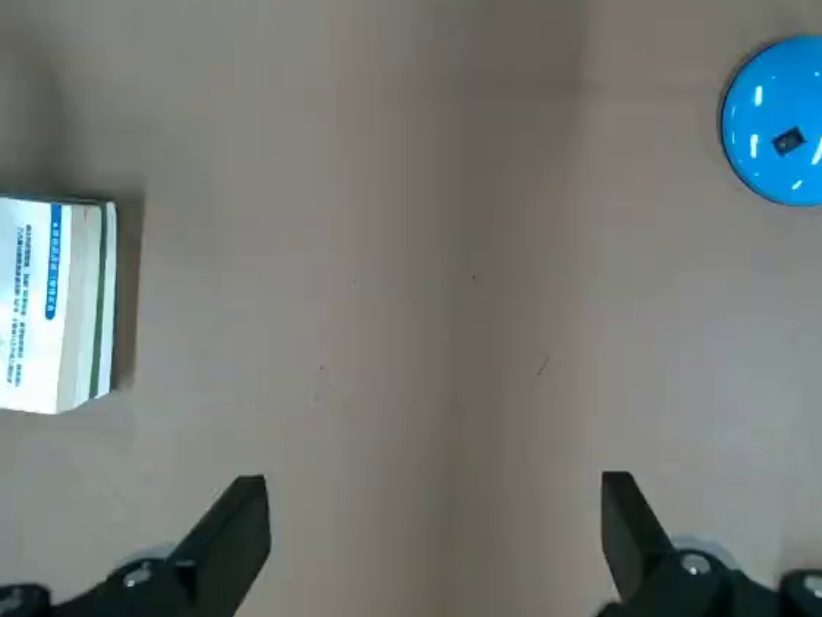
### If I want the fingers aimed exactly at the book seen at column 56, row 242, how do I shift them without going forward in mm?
318 millimetres left, then 49 millimetres up

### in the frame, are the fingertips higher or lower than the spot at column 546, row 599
higher

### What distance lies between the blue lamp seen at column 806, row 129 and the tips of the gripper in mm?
447 millimetres

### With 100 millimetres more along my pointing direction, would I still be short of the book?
yes

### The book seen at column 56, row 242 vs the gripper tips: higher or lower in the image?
higher

